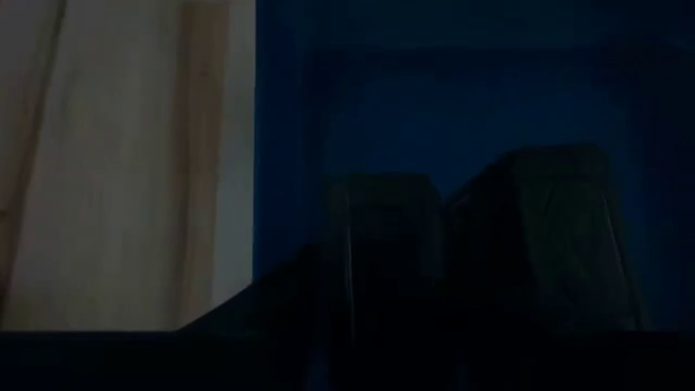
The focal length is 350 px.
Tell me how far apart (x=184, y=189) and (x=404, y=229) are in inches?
5.35

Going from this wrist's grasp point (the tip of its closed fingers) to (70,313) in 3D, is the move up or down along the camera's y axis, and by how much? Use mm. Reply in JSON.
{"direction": "down", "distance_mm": 35}

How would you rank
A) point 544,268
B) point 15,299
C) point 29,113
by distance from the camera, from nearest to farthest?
point 544,268 → point 15,299 → point 29,113

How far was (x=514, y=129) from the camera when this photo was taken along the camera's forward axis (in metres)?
0.191

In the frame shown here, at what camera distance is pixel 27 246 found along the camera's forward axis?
0.557 ft

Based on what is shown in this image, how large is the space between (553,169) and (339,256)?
62 millimetres

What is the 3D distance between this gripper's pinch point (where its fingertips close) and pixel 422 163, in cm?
8.9

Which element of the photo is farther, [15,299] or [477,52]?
[477,52]

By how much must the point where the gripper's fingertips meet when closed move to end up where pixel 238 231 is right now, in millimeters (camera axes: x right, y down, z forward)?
(-66, -1, 66)

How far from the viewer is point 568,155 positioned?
9.5cm

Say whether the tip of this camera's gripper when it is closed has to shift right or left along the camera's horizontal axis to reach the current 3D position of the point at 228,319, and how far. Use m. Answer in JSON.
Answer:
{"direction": "left", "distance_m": 0.032}

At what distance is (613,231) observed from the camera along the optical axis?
0.089 m

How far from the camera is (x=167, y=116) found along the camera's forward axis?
0.623ft

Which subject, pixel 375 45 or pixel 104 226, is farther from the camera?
pixel 375 45

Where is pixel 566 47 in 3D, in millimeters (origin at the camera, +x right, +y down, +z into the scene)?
(127, -88, 204)

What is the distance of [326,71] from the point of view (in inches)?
7.70

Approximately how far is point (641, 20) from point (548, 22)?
0.052m

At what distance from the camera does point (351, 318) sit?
0.078 metres

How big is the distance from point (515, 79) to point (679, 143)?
9.4 centimetres

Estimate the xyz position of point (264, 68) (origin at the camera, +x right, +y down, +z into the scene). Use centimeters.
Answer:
(-4.5, -6.8, 18.5)

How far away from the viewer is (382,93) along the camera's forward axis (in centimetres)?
19.4

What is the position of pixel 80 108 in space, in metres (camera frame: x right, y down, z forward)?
(-0.146, -0.049, 0.189)

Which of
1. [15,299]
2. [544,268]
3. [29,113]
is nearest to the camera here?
[544,268]

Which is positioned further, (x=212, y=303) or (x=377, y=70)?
(x=377, y=70)

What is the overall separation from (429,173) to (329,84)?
7.3cm

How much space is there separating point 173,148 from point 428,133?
5.36 inches

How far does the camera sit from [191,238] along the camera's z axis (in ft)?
0.569
